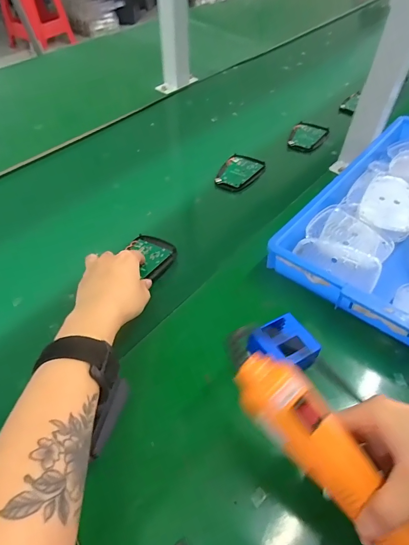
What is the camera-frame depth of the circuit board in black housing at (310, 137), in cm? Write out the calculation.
Edges: (290, 133), (323, 142)
Physical span across the view ≈ 6.4 cm
Span in pixels = √((323 − 290)² + (142 − 133)²) = 34 px
Focal length ≈ 350 px
Depth = focal length × physical span / span in pixels = 350 × 6.4 / 34 = 65.9 cm
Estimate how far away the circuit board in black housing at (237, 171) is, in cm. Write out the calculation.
Edges: (217, 173), (262, 173)
Physical span across the view ≈ 7.5 cm
Span in pixels = 262 − 217 = 45 px
Depth = focal length × physical span / span in pixels = 350 × 7.5 / 45 = 58.3 cm
